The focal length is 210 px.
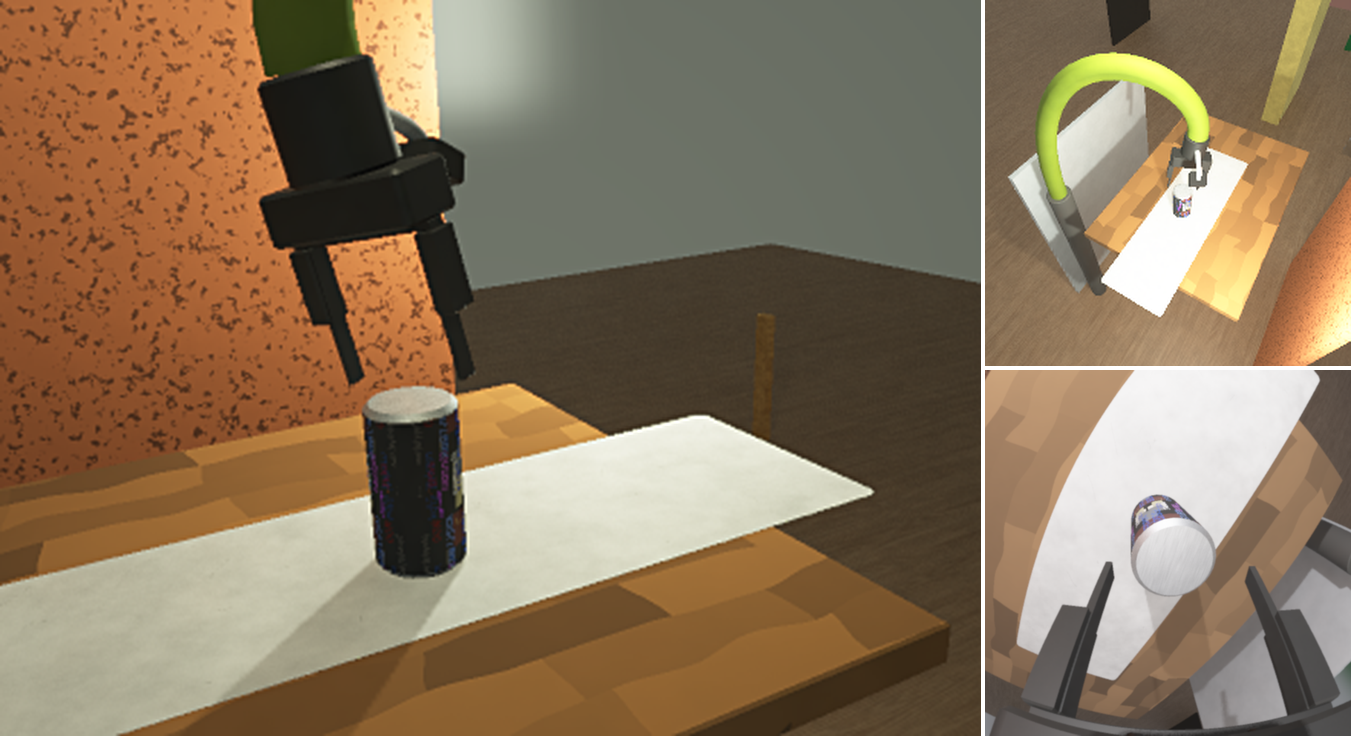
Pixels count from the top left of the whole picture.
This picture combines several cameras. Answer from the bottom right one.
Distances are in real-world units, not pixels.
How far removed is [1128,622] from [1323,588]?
0.523 meters

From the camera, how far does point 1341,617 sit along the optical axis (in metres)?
0.398

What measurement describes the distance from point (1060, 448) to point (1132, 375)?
0.399ft

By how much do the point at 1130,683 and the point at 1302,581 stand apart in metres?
0.557

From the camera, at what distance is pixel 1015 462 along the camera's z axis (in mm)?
204

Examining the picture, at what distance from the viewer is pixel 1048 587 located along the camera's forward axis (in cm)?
28.1

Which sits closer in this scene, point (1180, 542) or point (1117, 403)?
point (1180, 542)

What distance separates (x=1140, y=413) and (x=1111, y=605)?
0.874ft

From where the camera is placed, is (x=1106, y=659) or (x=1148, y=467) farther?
(x=1106, y=659)

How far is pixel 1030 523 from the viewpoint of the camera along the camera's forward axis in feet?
0.786

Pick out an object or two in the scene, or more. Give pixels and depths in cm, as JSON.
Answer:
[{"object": "can", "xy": [1169, 547], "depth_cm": 15.1}]

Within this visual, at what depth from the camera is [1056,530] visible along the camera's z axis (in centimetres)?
25.0

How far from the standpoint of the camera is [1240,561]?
1.029 feet

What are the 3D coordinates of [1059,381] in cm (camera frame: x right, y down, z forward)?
(-13.0, -20.6, 17.3)

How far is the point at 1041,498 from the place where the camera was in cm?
23.0

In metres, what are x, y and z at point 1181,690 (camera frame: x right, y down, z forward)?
(0.146, 1.510, 2.008)

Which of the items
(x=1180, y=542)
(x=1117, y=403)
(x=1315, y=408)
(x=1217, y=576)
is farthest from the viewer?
(x=1315, y=408)

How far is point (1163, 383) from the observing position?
7.76 inches
